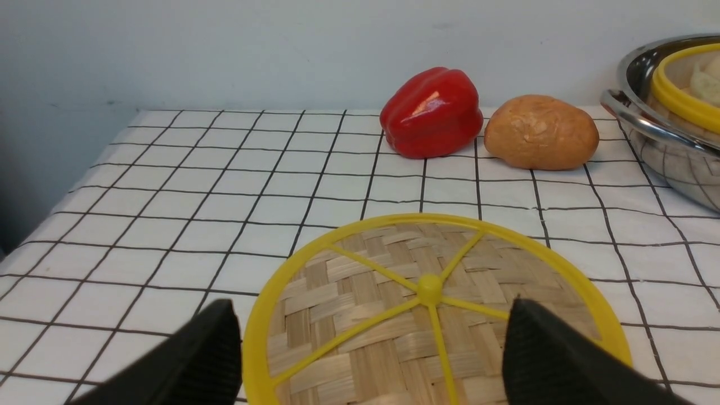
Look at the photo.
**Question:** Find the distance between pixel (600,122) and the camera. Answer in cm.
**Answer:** 51 cm

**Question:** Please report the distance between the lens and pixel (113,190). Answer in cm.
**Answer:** 45 cm

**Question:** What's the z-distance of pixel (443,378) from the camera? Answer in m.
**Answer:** 0.25 m

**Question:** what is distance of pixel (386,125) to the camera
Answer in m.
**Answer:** 0.47 m

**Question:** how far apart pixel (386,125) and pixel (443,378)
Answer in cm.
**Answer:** 27 cm

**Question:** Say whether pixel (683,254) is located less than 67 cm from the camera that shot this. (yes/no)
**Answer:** yes

